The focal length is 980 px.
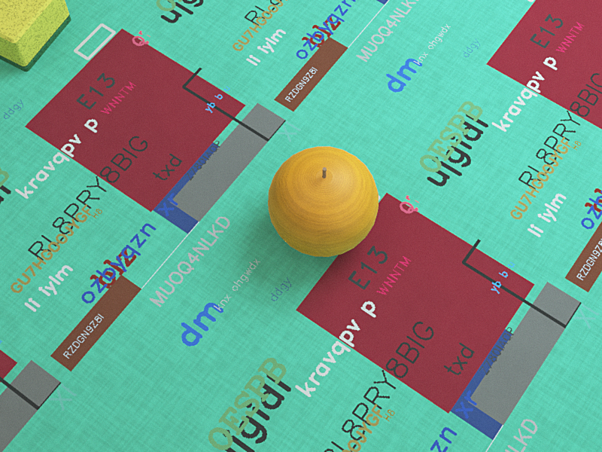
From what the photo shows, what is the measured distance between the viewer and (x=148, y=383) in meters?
0.64

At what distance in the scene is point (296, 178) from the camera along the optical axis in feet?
2.07

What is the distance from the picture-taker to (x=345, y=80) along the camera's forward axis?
0.74 meters

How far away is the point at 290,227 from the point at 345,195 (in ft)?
0.14

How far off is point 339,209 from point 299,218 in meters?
0.03

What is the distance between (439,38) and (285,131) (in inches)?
5.75

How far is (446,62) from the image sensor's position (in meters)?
0.75

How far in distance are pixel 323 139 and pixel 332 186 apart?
0.334 ft

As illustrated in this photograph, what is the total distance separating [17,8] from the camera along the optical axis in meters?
0.72

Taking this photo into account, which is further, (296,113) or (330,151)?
(296,113)

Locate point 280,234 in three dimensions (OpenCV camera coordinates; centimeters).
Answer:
(-1.4, 0.6, 65.2)

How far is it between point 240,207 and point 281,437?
0.548 ft

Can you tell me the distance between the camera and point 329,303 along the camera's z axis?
0.66m

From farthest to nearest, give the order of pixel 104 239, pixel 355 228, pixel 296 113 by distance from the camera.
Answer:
pixel 296 113, pixel 104 239, pixel 355 228

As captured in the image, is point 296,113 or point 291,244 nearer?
point 291,244

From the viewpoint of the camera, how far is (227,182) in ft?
2.31

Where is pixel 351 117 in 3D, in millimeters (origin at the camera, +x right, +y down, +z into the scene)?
(37, -81, 729)

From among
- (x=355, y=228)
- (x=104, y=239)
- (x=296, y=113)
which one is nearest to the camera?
(x=355, y=228)

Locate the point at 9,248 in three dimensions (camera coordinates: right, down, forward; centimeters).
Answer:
(-20.3, 1.5, 68.2)

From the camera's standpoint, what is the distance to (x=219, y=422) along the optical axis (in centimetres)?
62.8

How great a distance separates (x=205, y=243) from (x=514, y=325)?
218 millimetres

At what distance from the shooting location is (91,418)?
0.63m
